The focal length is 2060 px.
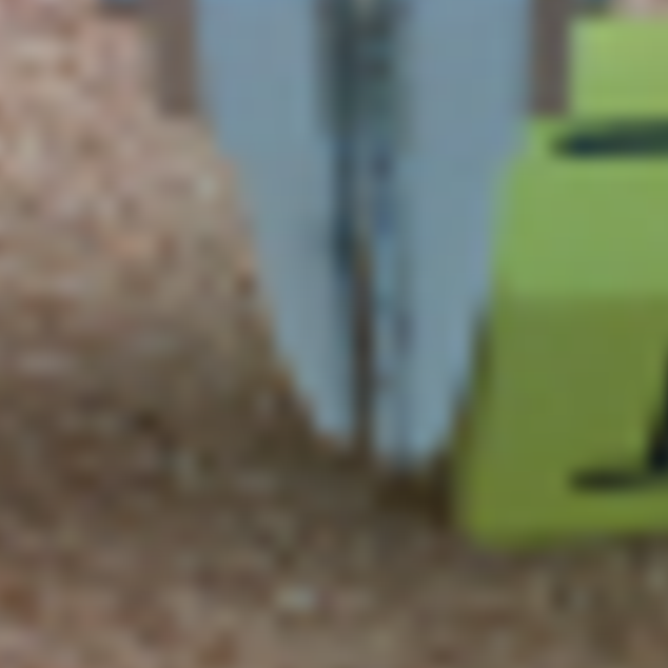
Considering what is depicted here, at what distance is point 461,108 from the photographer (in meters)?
0.147

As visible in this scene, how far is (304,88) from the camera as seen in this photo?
0.148 m

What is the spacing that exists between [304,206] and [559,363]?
37 millimetres

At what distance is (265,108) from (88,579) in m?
0.058

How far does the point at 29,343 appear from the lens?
8.12 inches

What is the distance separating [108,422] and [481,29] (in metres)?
0.073

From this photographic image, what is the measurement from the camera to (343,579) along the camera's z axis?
7.44 inches

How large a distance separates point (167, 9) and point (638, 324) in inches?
2.30

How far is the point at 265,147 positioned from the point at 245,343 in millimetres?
56

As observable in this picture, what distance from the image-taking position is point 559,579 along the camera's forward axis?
190 mm

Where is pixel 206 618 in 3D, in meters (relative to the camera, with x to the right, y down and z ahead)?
(-0.011, 0.026, 0.186)

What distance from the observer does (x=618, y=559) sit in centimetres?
19.1

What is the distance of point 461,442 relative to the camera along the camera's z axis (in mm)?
200

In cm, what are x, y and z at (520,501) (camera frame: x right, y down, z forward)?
(1.7, 1.6, 19.3)

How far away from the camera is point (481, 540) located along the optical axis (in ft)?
0.629

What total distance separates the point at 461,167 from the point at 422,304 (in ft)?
0.050

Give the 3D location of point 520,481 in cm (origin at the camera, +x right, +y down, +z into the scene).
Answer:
(1.8, 1.4, 19.9)

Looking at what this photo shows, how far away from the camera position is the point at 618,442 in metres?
0.195
